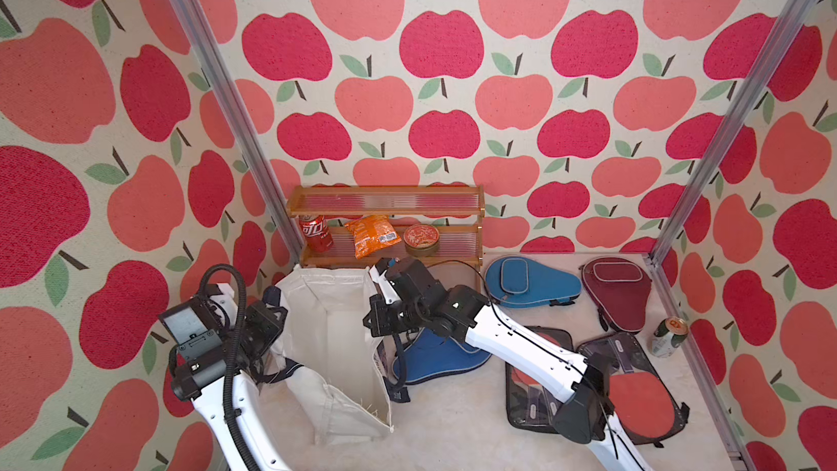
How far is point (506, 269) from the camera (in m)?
1.146
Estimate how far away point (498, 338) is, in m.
0.563
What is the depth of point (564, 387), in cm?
52.9
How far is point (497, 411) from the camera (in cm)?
90.2
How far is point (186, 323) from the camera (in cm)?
51.8
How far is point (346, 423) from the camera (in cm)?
74.4
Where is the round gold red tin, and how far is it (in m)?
(420, 241), 1.003 m
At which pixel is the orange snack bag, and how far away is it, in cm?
(372, 233), 100.6 cm
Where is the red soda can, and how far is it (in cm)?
(315, 229), 95.7 cm
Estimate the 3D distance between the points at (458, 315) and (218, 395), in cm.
33.0
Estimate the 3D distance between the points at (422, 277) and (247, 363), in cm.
27.9
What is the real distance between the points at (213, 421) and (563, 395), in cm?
45.4
